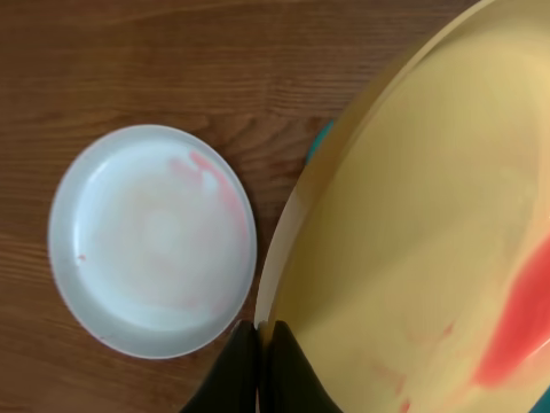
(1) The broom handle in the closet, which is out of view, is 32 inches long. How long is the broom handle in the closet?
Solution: The broom handle is 32 inches long.
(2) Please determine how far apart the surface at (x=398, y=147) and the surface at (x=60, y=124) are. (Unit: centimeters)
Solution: 33.4 cm.
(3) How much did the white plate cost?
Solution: The photo can't show what the white plate cost.
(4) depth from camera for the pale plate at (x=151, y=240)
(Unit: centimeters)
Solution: 31.1 cm.
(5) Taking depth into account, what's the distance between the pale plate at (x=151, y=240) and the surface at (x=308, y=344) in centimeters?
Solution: 23.8 cm.
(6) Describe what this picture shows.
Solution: A white plate with pinkish-red smears lies on a brown wood-grained surface, next to a large, pale yellow rounded object with red marks that is close to the camera, with dark gripper tips at the bottom edge.
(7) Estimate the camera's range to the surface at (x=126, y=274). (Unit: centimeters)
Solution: 31.7 cm.
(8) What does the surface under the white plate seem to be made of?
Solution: It looks like wood.
